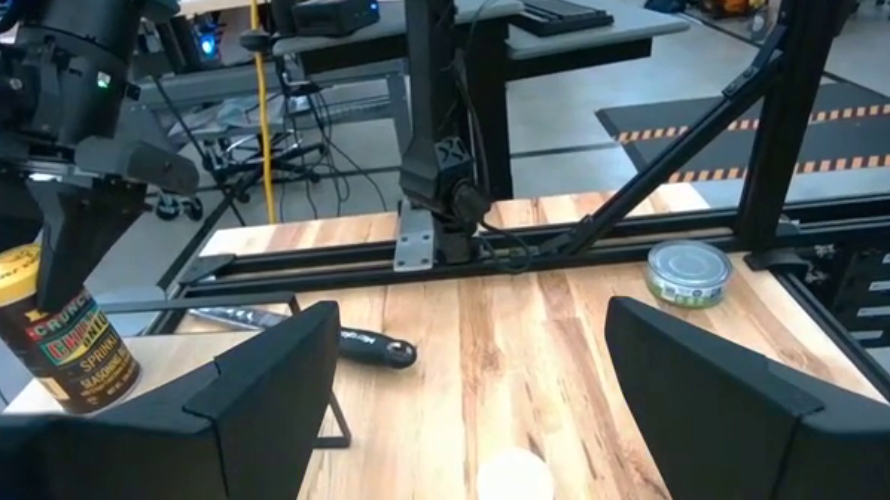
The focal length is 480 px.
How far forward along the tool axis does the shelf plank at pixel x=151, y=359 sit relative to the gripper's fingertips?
20.3 cm
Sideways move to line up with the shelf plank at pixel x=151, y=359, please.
22.0 cm left
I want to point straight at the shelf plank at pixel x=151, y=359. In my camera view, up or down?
down
